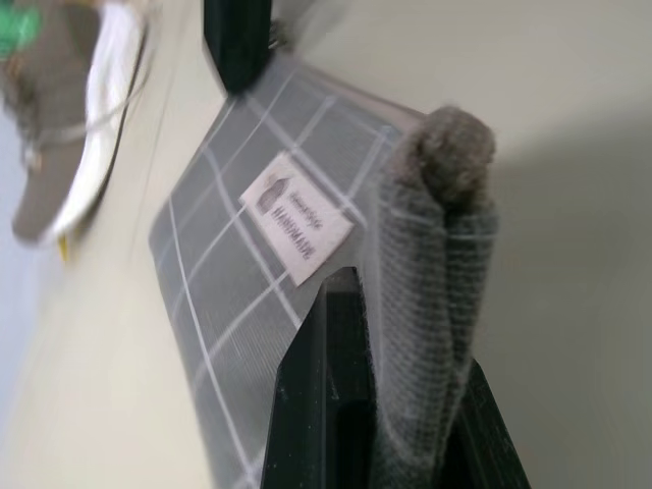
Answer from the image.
Question: please estimate depth for point (234, 300)
Tell me briefly.
Answer: Maybe 0.136 meters.

Question: please estimate depth for point (265, 238)
Tell me briefly.
Answer: Maybe 0.136 meters.

Question: please estimate depth for point (223, 50)
Tell me briefly.
Answer: Maybe 0.173 meters.

Question: please estimate depth for point (308, 164)
Tell me briefly.
Answer: Maybe 0.135 meters.

Question: please estimate depth for point (87, 122)
Tell me briefly.
Answer: Maybe 0.394 meters.

